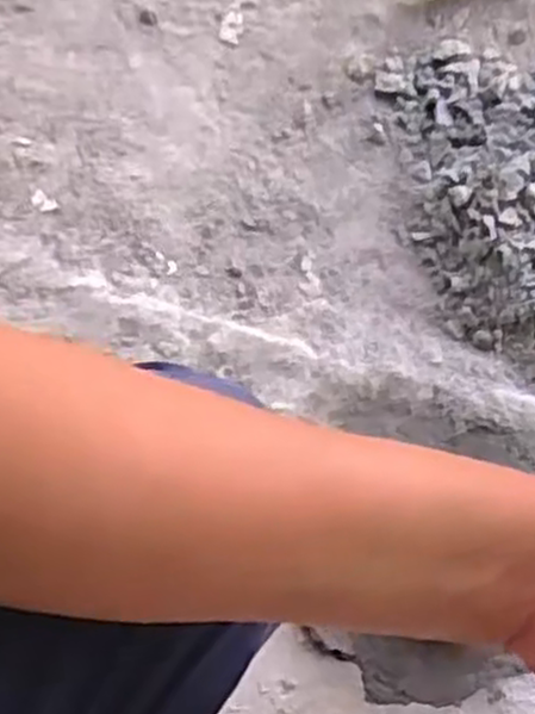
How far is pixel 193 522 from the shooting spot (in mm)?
277

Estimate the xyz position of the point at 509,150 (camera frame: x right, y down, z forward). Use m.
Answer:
(0.210, -0.172, 0.765)

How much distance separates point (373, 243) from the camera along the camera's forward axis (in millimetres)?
806

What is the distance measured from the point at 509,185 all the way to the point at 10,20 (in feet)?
1.648

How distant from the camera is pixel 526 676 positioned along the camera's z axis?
0.640 meters

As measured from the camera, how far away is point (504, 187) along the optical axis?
0.748 m

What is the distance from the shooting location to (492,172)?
0.762 m

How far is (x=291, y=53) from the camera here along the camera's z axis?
87.7cm

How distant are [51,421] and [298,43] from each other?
2.250ft

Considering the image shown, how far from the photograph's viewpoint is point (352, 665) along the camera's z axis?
2.166ft

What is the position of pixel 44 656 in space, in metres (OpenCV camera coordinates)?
(-0.085, 0.117, 0.340)

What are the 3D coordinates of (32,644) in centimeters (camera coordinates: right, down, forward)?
(-8.9, 11.2, 34.0)

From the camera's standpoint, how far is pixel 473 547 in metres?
0.271

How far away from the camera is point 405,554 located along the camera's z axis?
273 mm
